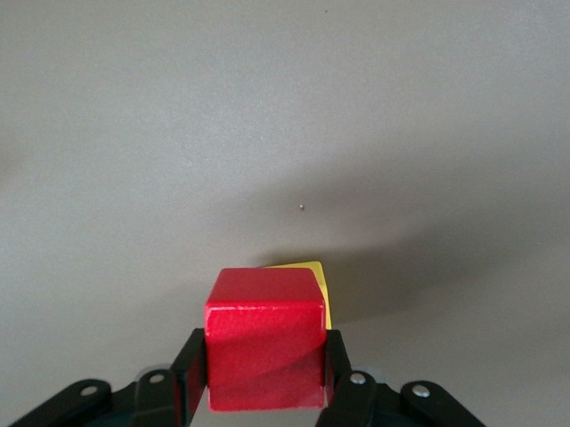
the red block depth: 14.5 cm.
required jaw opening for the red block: 5.0 cm.
